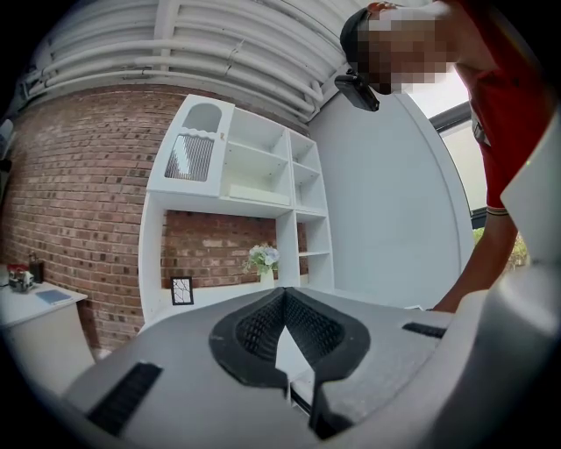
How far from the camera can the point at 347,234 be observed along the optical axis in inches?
42.85

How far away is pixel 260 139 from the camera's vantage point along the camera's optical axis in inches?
38.18

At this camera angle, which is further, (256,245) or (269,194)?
(256,245)

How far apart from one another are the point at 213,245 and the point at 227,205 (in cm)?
30.5

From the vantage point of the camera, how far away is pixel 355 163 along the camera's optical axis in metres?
1.048

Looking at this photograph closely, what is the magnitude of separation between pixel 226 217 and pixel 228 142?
458 millimetres

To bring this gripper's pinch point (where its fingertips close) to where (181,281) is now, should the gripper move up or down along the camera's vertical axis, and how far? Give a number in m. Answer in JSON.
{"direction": "down", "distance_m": 0.251}

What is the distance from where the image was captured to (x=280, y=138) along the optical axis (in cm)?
93.1

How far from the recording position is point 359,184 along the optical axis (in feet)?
3.322

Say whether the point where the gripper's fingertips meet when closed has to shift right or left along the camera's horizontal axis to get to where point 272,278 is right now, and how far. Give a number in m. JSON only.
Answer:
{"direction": "left", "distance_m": 0.065}

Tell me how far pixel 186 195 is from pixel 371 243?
47.21 inches

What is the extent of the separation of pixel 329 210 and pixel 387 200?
0.555 meters

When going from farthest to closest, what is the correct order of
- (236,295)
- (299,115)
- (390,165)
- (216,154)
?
(299,115), (390,165), (236,295), (216,154)

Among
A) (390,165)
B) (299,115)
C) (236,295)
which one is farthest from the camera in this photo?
(299,115)

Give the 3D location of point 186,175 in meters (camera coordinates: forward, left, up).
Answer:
(0.472, 0.406, 0.202)

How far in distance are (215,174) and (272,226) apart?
0.579 metres

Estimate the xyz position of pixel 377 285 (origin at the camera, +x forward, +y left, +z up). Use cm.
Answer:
(81.8, -71.4, -46.7)

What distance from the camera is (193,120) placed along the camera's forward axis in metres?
0.510

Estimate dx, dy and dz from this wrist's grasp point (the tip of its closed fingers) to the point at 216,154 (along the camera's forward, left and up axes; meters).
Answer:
(0.440, 0.317, 0.379)

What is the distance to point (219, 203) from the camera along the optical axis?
61.0 cm

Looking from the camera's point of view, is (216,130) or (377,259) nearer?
(216,130)

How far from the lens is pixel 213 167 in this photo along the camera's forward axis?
53.4 cm

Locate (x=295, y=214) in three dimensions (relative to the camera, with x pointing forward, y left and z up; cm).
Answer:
(76.7, -7.9, 5.3)

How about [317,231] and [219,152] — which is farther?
[317,231]

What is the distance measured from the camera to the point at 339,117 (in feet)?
3.843

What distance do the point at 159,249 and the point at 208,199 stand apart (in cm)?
39.8

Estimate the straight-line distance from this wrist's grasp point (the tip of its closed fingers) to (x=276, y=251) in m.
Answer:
0.662
